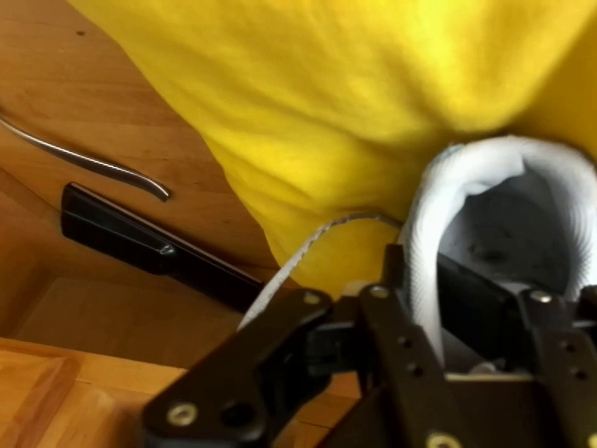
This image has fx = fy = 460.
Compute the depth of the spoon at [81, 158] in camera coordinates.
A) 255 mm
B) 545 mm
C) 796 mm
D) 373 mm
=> D
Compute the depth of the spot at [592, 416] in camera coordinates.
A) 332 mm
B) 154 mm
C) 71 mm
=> C
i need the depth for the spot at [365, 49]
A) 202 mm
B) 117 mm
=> B
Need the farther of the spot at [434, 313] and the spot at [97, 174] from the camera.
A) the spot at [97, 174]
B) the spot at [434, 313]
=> A
